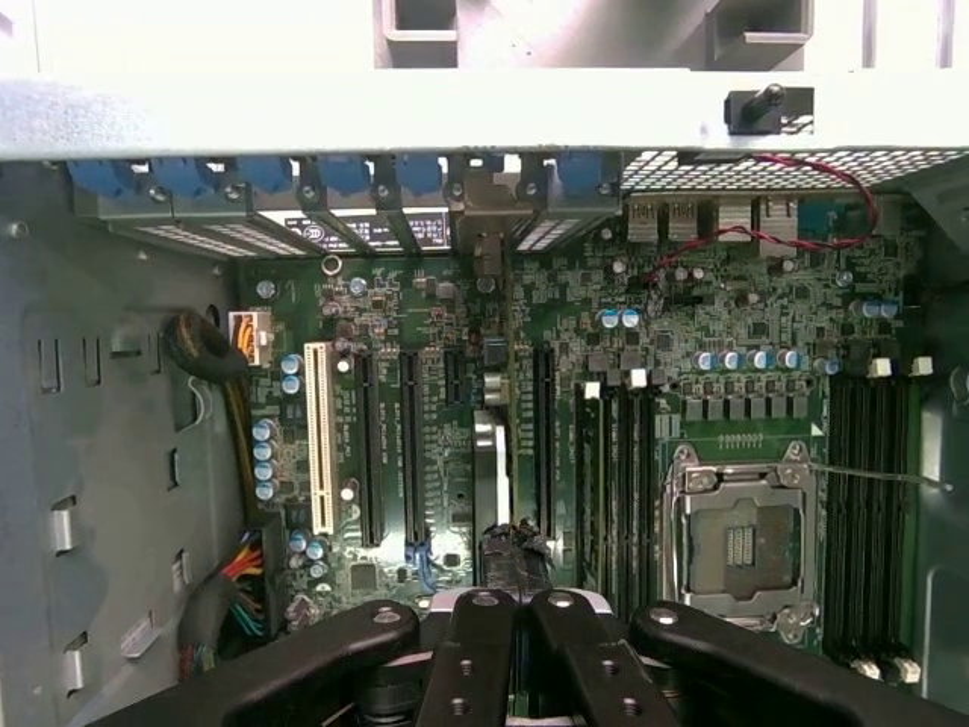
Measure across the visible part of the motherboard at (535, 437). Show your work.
True size ≈ 31.7 cm
Edge pixels: (254, 436), (917, 440)
Size in pixels = √((917 - 254)² + (440 - 436)²) = 663 px
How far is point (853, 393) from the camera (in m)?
0.284
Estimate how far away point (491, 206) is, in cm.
16.7
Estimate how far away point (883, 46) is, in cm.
28.9
